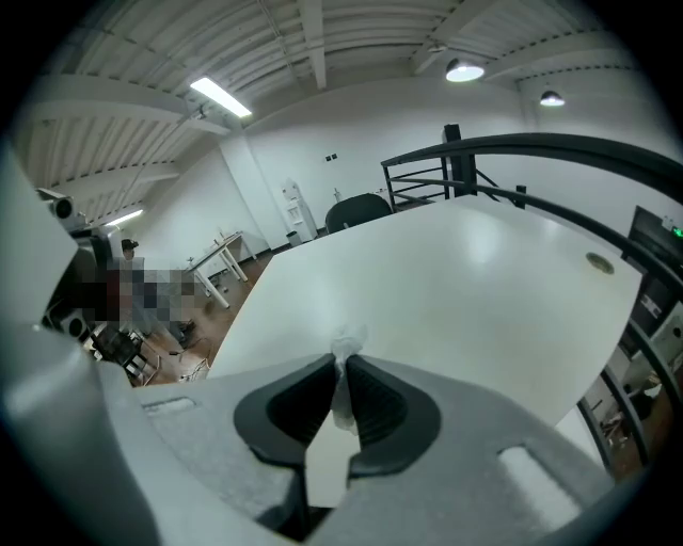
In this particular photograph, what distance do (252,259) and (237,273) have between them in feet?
2.774

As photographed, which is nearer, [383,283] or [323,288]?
[383,283]

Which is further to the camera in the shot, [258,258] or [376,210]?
[258,258]

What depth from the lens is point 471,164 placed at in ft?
1.847

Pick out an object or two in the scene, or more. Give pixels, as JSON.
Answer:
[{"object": "small tissue wad", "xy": [346, 348]}]

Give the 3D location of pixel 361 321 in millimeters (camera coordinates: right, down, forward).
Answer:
(26, 64, 214)

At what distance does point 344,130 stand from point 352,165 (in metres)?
0.690

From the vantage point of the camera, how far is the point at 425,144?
248.8 cm

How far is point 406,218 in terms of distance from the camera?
0.469 meters

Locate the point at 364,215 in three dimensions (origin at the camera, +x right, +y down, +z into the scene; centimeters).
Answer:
(14.8, -38.6, 101.6)

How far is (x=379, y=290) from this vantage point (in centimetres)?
25.4

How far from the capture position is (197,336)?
5.579 ft

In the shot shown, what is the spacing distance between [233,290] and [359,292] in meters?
2.978

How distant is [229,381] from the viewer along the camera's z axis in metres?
0.159

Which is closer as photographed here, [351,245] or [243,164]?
[351,245]

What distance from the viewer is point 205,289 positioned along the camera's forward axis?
2.683m

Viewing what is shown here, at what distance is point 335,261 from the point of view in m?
0.380

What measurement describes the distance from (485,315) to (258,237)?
3844mm
